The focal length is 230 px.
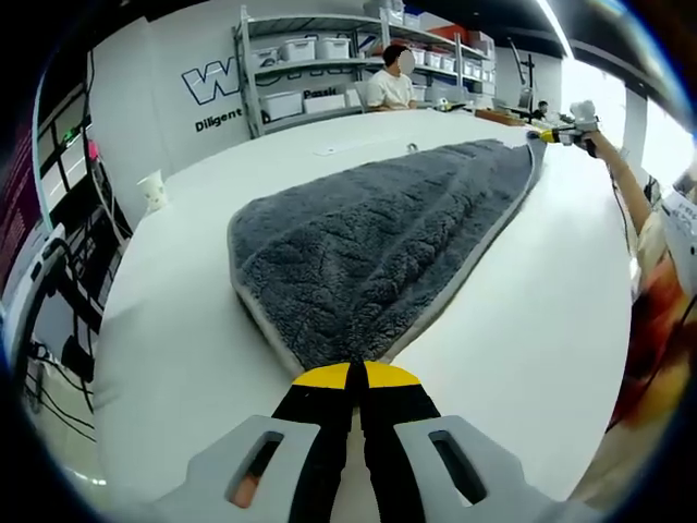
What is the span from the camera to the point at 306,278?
0.531 feet

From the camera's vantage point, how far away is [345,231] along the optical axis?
0.195 meters

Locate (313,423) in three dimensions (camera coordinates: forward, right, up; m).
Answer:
(0.064, -0.014, -0.055)

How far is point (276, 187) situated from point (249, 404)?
31.5cm

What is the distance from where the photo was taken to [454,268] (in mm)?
169

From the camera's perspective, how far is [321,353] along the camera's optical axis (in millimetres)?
126

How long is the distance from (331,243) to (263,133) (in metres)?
2.053

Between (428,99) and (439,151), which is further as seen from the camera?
(428,99)

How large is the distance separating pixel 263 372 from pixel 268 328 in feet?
0.097

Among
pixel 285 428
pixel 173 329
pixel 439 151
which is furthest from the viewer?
pixel 439 151

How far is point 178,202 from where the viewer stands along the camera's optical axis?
15.80 inches

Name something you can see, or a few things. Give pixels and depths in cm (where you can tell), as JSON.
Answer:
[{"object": "gray towel", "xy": [370, 262], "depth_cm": 17.2}, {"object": "big white table", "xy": [512, 327], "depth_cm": 13.0}, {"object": "paper cup", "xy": [153, 191]}]

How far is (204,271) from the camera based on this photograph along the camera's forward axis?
0.207 m

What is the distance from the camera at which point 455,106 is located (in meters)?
1.124

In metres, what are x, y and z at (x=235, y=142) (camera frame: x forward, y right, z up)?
(2.076, -1.299, 1.315)

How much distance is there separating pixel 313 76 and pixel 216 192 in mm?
2694

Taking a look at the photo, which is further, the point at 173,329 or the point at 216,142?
the point at 216,142

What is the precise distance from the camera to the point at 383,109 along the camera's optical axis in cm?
160.3
